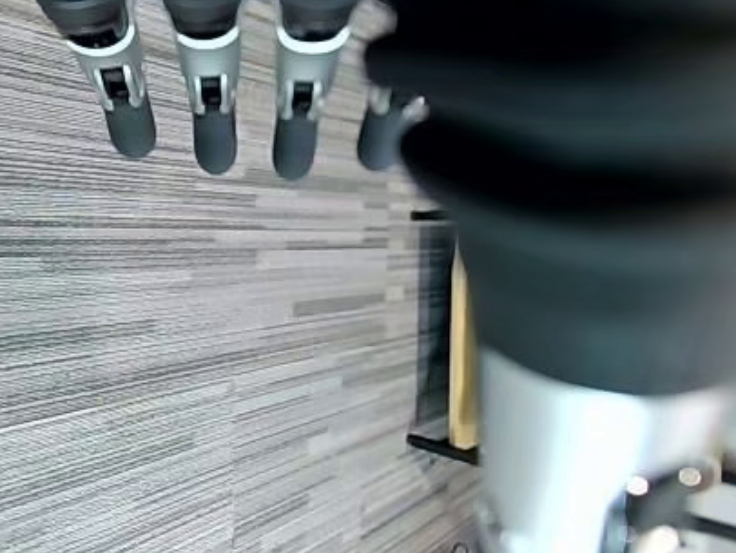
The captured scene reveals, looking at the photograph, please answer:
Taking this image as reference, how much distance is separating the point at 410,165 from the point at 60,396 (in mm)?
728

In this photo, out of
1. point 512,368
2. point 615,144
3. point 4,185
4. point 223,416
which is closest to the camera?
point 615,144

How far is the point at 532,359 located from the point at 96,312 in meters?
0.727

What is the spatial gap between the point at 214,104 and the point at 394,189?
3.544 feet

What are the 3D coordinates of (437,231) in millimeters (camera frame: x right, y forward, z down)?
(166, 1389, -110)

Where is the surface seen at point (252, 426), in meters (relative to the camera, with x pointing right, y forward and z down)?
(-0.196, 0.945, 0.255)

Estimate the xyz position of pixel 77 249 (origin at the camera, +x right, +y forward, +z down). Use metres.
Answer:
(-0.365, 0.668, -0.033)

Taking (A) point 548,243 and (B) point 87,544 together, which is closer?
(A) point 548,243

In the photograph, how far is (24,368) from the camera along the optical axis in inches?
24.83

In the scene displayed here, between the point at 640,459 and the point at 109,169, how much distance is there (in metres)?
0.733

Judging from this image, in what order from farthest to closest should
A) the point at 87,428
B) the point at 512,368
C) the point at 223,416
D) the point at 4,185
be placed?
1. the point at 223,416
2. the point at 87,428
3. the point at 4,185
4. the point at 512,368

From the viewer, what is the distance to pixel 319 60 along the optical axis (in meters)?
0.124

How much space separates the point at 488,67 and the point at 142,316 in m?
0.776

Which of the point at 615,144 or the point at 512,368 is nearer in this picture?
the point at 615,144

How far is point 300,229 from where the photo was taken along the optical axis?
995 mm

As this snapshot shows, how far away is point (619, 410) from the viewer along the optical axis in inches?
2.95

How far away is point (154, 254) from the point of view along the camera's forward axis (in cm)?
76.2

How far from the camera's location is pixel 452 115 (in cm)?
6.7

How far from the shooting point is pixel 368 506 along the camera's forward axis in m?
1.250

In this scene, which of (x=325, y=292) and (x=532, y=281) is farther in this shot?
(x=325, y=292)

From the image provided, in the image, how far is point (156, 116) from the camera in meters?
0.739

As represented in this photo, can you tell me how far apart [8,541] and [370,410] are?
73.1 cm

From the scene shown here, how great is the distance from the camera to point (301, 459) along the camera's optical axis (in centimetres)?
105.2
